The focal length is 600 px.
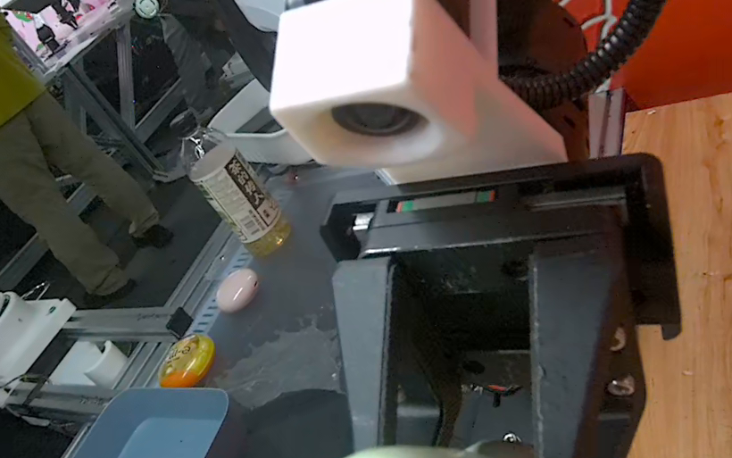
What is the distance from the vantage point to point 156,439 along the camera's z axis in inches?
25.16

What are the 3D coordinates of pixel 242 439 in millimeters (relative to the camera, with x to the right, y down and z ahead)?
(-112, 178, 573)

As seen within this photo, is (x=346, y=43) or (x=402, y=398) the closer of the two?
(x=346, y=43)

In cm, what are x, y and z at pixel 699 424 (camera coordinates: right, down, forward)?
(21.4, 11.5, 38.3)

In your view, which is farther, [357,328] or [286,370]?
[286,370]

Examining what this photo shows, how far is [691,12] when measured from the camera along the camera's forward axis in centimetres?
57.5

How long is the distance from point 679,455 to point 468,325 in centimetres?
27.8

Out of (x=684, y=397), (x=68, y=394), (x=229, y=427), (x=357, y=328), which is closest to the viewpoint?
(x=357, y=328)

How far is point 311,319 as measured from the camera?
652 millimetres

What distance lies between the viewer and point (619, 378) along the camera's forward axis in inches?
6.18

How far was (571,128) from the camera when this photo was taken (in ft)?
0.627

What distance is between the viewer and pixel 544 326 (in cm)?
14.0

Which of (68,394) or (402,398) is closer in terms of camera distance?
(402,398)

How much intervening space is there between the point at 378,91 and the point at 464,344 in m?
0.110

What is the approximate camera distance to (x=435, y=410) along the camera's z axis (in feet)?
0.598

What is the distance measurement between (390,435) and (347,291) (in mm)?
37

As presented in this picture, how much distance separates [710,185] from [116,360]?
2.326ft

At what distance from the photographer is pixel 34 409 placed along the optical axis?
824 millimetres

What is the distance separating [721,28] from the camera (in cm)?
57.3

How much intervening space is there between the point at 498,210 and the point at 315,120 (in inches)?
2.84

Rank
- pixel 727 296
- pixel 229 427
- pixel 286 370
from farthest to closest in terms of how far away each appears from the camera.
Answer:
pixel 286 370
pixel 229 427
pixel 727 296

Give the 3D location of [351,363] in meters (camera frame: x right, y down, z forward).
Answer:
(-0.003, 0.032, 0.161)

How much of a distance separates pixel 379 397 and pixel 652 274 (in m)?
0.082
